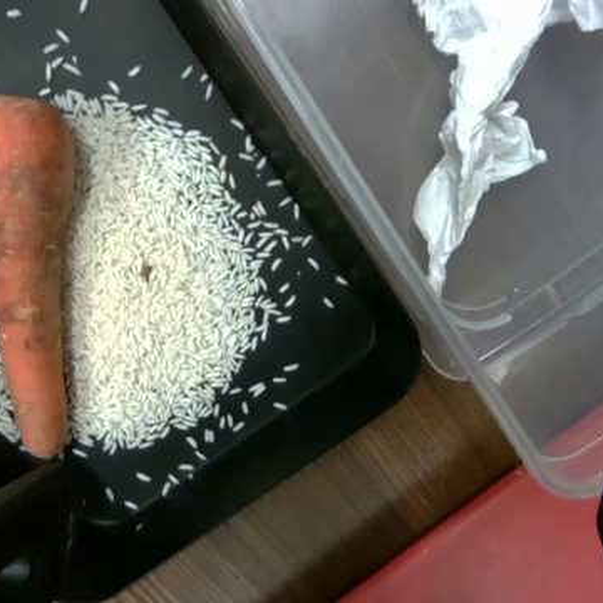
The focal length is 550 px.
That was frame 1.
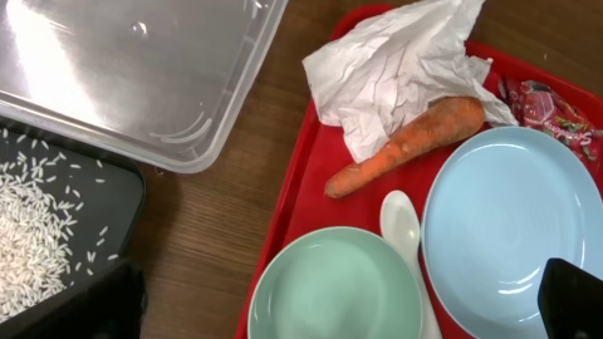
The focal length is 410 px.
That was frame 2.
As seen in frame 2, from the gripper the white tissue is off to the right.
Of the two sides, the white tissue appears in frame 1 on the right.
